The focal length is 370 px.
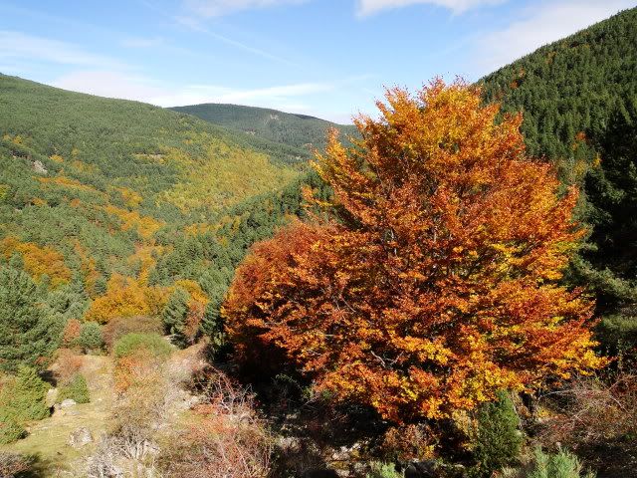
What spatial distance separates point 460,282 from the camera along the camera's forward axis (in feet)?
37.0

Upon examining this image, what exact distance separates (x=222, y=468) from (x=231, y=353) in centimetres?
2657

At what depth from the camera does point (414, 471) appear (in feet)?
41.3

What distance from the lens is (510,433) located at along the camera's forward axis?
35.5 ft

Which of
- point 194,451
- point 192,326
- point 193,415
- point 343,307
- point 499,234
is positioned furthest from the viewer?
point 192,326

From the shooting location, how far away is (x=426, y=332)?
37.4 feet

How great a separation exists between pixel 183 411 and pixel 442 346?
68.6ft

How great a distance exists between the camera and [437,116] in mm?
13125

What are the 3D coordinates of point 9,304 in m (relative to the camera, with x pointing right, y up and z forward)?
(-28.95, -6.11, 34.66)

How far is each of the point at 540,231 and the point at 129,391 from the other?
762 inches

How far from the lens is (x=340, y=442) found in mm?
16469

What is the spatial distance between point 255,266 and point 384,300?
66.1 ft

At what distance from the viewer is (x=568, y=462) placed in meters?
5.79

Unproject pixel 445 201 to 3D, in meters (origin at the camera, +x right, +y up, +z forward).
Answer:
(3.82, 1.12, 11.12)

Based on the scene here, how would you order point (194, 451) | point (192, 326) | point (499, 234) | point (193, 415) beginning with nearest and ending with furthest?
1. point (499, 234)
2. point (194, 451)
3. point (193, 415)
4. point (192, 326)

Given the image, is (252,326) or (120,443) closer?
(120,443)

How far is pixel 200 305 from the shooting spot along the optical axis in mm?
57438

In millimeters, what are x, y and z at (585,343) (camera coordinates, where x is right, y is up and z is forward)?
(8094, -3150, 11203)

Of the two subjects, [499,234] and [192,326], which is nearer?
[499,234]

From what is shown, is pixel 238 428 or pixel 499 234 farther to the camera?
pixel 238 428

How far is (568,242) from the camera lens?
603 inches

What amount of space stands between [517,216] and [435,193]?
103 inches

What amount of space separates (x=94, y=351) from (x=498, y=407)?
58.9 metres
